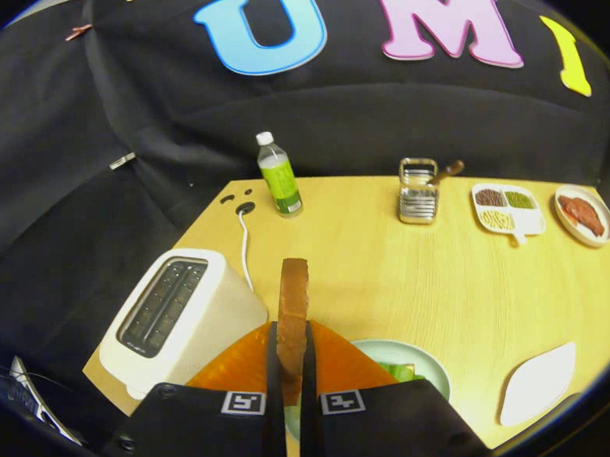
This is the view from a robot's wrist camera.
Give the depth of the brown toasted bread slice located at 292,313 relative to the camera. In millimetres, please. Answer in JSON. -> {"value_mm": 123}
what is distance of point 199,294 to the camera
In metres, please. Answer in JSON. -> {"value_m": 0.231}
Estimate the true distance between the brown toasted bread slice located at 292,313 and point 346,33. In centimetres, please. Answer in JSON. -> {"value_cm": 61.1}
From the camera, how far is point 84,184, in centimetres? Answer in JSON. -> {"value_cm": 56.8}
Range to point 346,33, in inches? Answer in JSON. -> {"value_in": 15.6}
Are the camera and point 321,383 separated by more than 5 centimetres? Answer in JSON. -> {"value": true}
